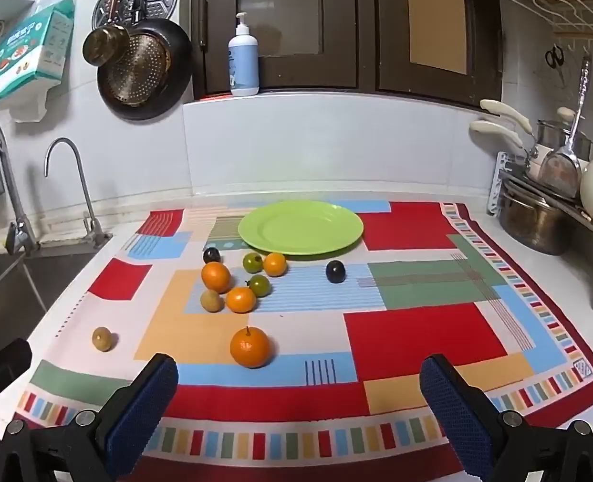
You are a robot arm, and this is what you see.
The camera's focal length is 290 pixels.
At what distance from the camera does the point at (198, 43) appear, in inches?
20.0

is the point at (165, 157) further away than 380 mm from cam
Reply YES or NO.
YES

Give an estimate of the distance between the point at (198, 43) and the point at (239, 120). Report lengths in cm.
21.7

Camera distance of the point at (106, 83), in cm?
45.0

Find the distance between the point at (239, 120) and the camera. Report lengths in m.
0.552

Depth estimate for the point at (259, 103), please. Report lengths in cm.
53.8

